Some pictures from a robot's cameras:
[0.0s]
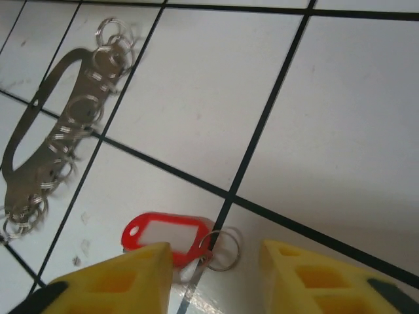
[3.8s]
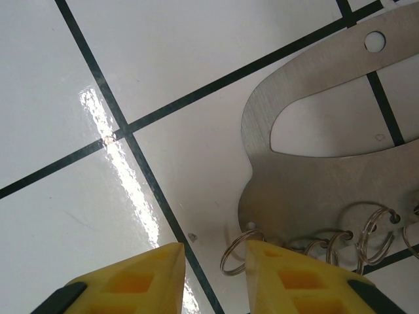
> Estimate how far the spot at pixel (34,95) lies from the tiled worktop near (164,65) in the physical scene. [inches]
2.3 in
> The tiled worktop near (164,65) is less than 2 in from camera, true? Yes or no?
No
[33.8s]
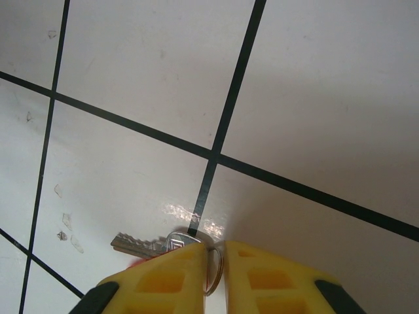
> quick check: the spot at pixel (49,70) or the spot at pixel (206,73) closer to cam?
The spot at pixel (206,73)
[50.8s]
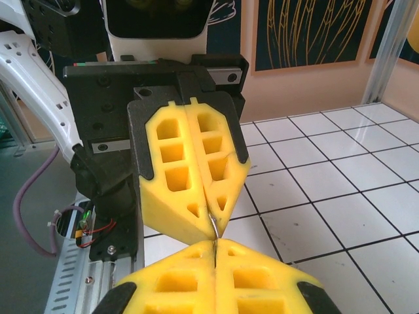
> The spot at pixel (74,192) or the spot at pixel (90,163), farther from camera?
The spot at pixel (74,192)
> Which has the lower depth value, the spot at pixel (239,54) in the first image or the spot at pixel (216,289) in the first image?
The spot at pixel (216,289) in the first image
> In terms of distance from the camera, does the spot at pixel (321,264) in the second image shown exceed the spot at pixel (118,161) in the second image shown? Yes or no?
No
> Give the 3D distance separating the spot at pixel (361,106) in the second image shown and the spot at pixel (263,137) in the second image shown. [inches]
1.6 in
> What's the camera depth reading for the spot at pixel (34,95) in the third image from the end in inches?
4.3 in
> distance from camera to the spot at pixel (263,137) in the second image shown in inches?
4.2 in
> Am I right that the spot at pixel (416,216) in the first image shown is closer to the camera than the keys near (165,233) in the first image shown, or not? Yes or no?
Yes
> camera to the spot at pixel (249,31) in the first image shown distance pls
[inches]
5.5 in
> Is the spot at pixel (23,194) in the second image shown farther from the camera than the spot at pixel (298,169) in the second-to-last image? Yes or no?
Yes
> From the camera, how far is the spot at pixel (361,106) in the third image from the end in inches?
4.1 in
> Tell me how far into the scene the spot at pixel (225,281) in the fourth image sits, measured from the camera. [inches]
2.5 in
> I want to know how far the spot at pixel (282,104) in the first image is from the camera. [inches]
4.8 in
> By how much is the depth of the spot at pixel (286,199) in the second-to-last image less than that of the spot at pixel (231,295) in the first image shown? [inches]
0.9 in
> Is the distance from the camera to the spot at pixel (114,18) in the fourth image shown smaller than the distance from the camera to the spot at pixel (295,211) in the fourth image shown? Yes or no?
Yes
